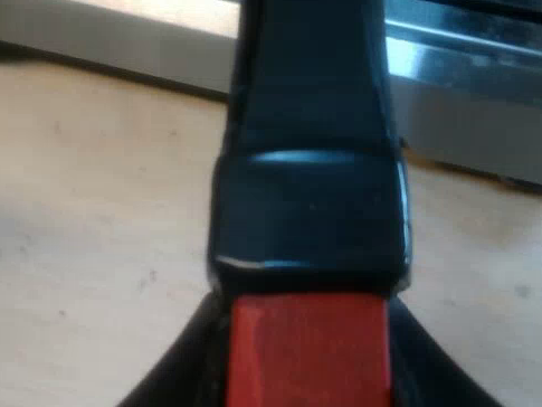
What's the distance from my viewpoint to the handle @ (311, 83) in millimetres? roughly 98 mm
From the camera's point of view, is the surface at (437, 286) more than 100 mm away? yes
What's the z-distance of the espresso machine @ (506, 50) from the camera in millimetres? roughly 212 mm
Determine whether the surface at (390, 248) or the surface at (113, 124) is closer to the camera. the surface at (390, 248)
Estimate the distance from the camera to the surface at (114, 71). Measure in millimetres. roughly 272 mm
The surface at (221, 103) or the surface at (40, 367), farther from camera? the surface at (221, 103)
